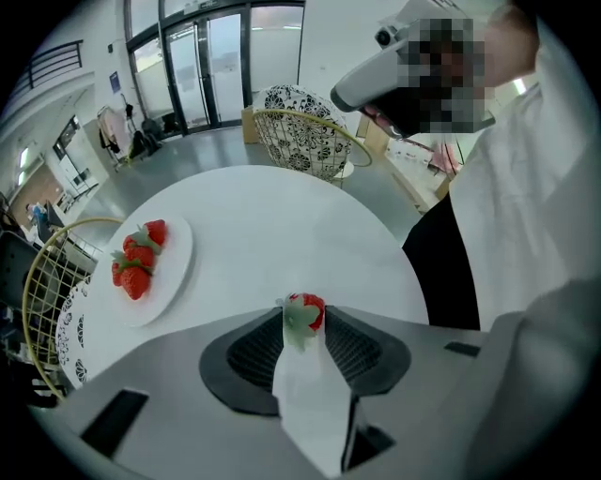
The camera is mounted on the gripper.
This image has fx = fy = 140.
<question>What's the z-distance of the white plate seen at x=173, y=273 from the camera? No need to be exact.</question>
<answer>It's 12 cm away.</answer>
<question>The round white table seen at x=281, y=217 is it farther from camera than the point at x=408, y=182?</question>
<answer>no</answer>
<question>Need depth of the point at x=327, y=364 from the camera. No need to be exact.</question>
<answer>Depth: 9 cm.</answer>
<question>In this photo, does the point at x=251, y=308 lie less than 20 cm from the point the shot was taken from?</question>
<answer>yes</answer>
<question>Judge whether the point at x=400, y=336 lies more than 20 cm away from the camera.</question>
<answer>no</answer>
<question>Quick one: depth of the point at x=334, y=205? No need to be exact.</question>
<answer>The camera is 20 cm from the point at x=334, y=205.</answer>
